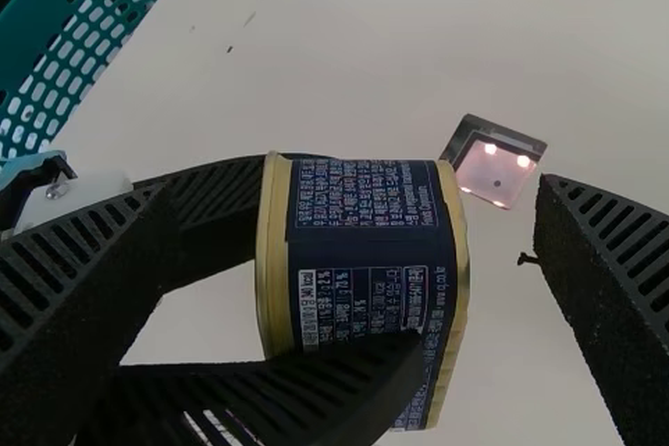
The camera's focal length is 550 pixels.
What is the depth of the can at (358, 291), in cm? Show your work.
Real size: about 5.0 cm
Opposite edges: (256, 287), (468, 297)
Size in pixels = sqrt((468 - 256)^2 + (297 - 287)^2) = 212 px
Depth = focal length * real size / size in pixels = 550 * 5.0 / 212 = 13.0 cm
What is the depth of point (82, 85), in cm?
79.1
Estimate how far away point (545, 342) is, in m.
0.312
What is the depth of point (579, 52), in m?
0.372
